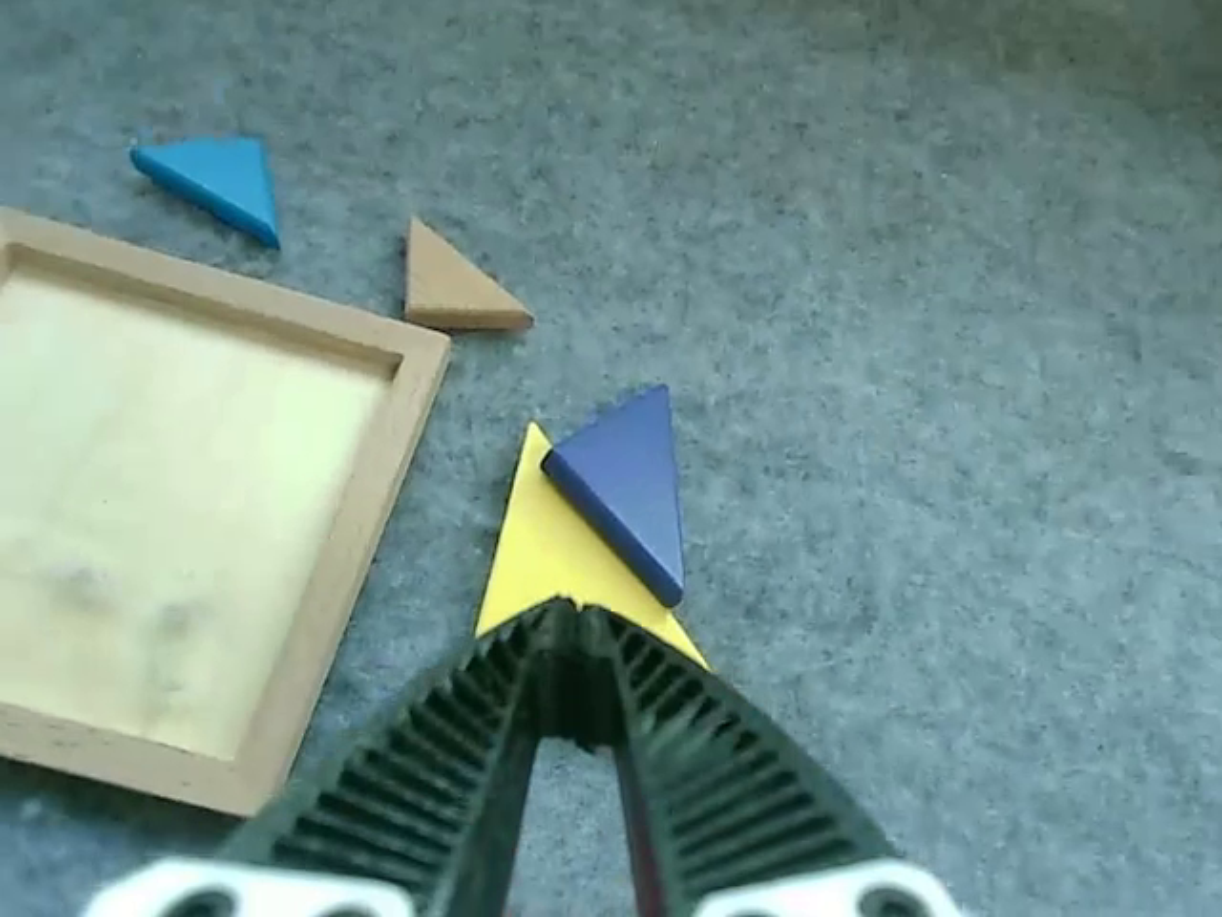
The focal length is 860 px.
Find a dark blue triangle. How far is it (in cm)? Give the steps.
Position in the image: (629, 484)
Edge pixels: (571, 504), (679, 495)
Apparent size = sqrt((679 - 571)^2 + (504 - 495)^2) = 108 px
Actual size ≈ 2.8 cm
Depth = focal length * actual size / apparent size = 860 * 2.8 / 108 = 22.3 cm
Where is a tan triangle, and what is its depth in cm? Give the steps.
Position in the image: (453, 287)
Edge pixels: (427, 326), (476, 265)
Apparent size = sqrt((476 - 427)^2 + (326 - 265)^2) = 78 px
Actual size ≈ 2.2 cm
Depth = focal length * actual size / apparent size = 860 * 2.2 / 78 = 24.3 cm
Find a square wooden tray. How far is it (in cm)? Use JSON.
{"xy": [367, 493], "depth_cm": 20.4}
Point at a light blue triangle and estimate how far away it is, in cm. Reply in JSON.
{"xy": [216, 182], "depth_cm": 23.4}
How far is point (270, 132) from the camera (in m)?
0.256
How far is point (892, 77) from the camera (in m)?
0.331
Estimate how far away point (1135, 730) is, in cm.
22.4
